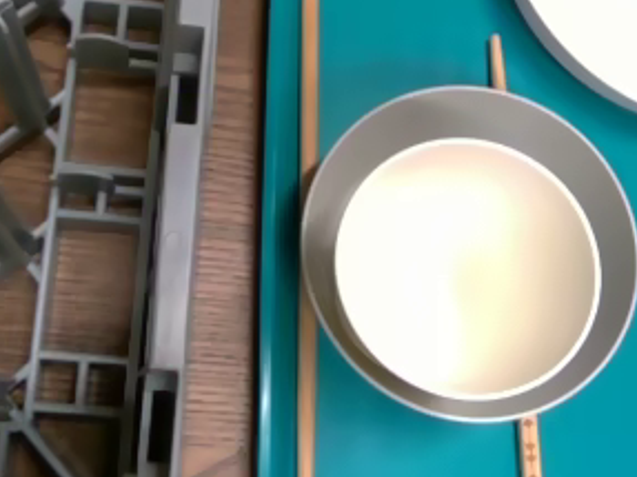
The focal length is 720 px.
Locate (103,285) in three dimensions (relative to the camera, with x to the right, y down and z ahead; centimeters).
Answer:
(-8.3, 1.8, 27.2)

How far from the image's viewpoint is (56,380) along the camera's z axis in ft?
0.838

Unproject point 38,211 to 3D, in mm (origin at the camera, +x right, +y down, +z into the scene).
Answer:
(-109, -10, 273)

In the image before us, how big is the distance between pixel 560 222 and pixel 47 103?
180 millimetres

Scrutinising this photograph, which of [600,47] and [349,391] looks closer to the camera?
[349,391]

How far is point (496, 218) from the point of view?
222 mm

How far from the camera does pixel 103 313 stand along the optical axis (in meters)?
0.269

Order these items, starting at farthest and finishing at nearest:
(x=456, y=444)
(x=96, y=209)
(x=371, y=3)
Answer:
(x=371, y=3) → (x=456, y=444) → (x=96, y=209)

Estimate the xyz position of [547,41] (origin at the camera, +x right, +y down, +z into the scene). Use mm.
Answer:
(99, -86, 329)

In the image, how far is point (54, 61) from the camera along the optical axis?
28.9 centimetres

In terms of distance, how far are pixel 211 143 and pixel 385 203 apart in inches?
4.28

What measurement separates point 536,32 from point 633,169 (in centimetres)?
7.6

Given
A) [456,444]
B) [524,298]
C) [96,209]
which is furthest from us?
[456,444]

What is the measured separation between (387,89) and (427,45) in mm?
30

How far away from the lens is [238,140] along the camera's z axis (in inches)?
11.90

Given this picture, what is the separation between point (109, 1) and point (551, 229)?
0.187 meters

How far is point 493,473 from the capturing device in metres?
0.291

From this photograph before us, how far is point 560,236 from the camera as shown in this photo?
220 millimetres

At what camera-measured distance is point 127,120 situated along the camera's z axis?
11.35 inches

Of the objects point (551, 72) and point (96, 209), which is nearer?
point (96, 209)

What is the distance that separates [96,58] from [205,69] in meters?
0.103

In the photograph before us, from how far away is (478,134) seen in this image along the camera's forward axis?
0.269 meters

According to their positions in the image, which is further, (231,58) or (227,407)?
(231,58)
